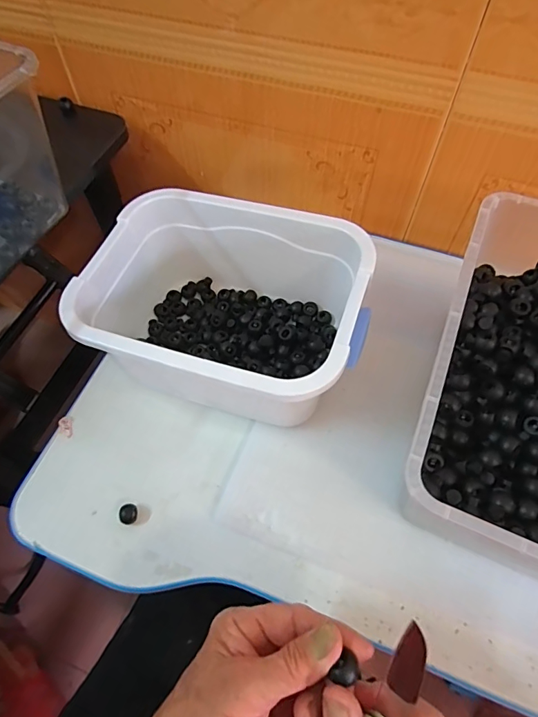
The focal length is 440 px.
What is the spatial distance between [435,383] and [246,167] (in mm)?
410

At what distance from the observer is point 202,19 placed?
1.439ft

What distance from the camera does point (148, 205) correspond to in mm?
443

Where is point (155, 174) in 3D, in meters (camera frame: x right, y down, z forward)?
(-0.164, -0.265, 0.633)

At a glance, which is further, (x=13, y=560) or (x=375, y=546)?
(x=13, y=560)

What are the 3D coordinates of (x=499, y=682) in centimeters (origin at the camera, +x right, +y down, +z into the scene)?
(18.1, 25.5, 35.1)

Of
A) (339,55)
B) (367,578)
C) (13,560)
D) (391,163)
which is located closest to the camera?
(367,578)

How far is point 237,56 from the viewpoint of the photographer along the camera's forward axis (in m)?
0.455

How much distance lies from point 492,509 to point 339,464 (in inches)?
5.82

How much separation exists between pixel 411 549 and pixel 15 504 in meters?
0.367

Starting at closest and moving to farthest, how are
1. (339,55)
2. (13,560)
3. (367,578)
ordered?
1. (367,578)
2. (339,55)
3. (13,560)

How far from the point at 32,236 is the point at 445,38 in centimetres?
42.4

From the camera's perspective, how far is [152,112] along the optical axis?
55.1cm

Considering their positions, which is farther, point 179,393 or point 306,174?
point 306,174

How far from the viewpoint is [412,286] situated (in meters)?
0.455

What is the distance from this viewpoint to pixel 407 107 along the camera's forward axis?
44.0cm

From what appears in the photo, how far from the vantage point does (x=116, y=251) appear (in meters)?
0.433

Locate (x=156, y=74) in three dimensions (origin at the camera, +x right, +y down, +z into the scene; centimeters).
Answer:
(-13.0, -32.8, 50.8)

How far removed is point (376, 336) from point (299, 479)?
16.4 cm

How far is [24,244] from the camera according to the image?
44.4cm

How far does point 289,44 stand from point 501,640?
0.563 meters

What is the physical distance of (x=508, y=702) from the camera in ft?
1.139

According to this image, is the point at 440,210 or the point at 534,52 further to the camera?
the point at 440,210
